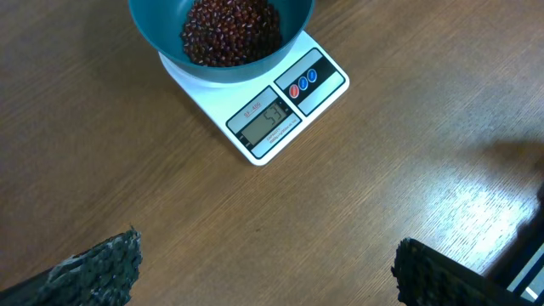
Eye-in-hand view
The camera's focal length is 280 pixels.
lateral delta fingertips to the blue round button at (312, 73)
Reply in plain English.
The lateral offset of the blue round button at (312, 73) from the gripper fingertips is 47 millimeters to the right.
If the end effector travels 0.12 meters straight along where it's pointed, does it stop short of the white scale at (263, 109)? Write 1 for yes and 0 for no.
1
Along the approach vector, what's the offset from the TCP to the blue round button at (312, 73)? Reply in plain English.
Projected onto the approach axis, the distance from the fingertips to the blue round button at (312, 73) comes to 261 millimeters.
